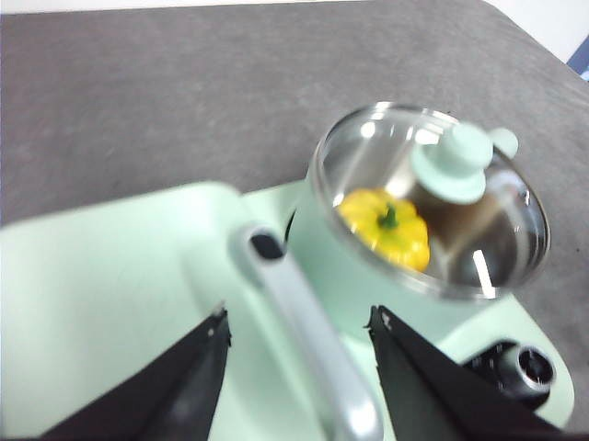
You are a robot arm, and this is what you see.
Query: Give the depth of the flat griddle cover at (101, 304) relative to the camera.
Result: In camera coordinates, the flat griddle cover at (101, 304) has a depth of 23.0 cm.
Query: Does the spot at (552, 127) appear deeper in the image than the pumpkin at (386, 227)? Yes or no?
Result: Yes.
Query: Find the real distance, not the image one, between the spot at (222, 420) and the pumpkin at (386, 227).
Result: The Euclidean distance from the spot at (222, 420) to the pumpkin at (386, 227) measures 16.0 cm.
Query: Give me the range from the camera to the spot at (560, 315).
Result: The camera's distance to the spot at (560, 315) comes out to 42.5 cm.
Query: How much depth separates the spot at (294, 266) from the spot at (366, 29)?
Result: The difference in camera distance, the spot at (366, 29) minus the spot at (294, 266), is 43.7 cm.
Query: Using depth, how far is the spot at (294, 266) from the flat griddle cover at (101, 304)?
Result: As the crow flies, the spot at (294, 266) to the flat griddle cover at (101, 304) is 10.7 cm.
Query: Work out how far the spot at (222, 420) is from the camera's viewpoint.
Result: The photo places the spot at (222, 420) at a depth of 21.1 cm.
